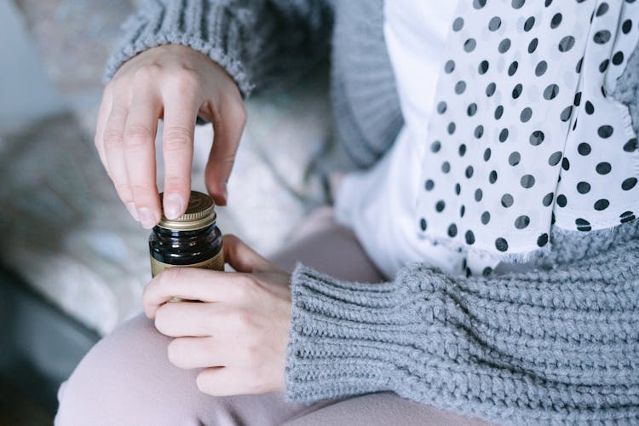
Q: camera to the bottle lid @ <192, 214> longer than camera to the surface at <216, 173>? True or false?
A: false
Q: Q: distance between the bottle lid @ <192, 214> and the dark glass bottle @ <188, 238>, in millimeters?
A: 24 millimeters
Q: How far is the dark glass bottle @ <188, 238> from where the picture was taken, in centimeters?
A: 60.0 centimeters
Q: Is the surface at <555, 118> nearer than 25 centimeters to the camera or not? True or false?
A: false
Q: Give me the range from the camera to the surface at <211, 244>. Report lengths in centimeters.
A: 61.4 centimeters
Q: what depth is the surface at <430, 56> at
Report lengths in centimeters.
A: 70.9 centimeters
